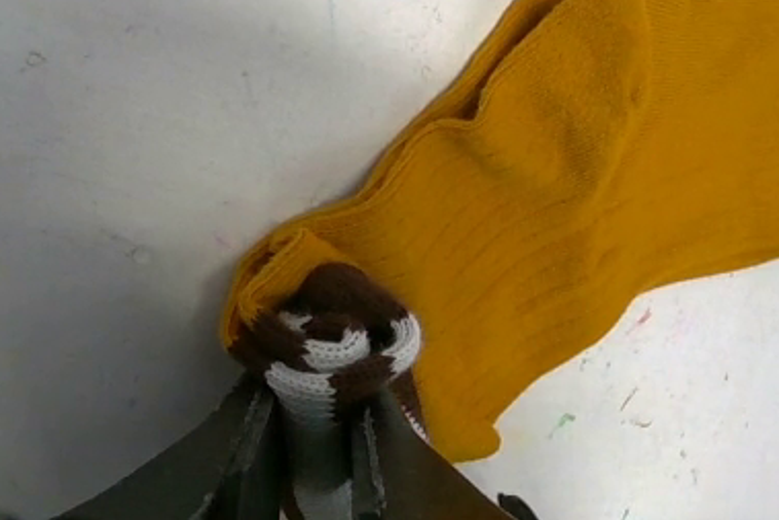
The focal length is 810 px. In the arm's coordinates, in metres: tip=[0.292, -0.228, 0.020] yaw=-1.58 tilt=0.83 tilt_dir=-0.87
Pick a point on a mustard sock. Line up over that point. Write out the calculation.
Mustard sock: pixel (646, 132)
Going straight down, the gripper lands at: (284, 359)
Gap right in the image ≈ 0.101 m
Gap up in the image ≈ 0.035 m
Image right, in the arm's axes = (cos(yaw), sin(yaw)) = (cos(-1.58), sin(-1.58)) = (-0.009, -1.000)
Image up, in the arm's axes = (-sin(yaw), cos(yaw)) = (1.000, -0.009)
Move = gap right × image right + gap up × image up = 0.101 × (-0.009, -1.000) + 0.035 × (1.000, -0.009) = (0.034, -0.101) m
Target = tip + move = (0.292, -0.228) + (0.034, -0.101) = (0.326, -0.329) m
Distance to move = √(0.034² + (-0.101)²) = 0.107 m
Lined up already (within 0.02 m)? 0.107 ≥ 0.02, so no
